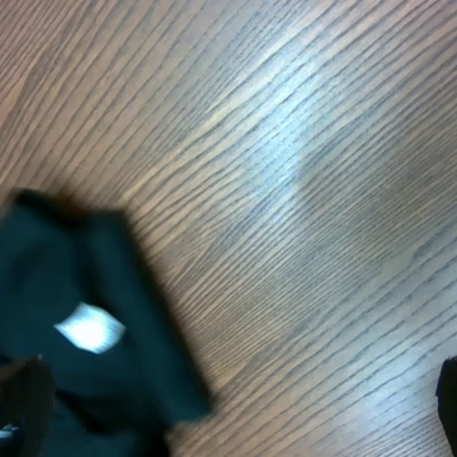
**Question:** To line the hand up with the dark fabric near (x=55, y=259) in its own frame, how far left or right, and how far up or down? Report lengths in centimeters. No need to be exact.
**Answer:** 15 cm to the left / 9 cm down.

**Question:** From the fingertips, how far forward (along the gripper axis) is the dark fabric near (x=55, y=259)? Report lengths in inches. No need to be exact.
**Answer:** 8 in.

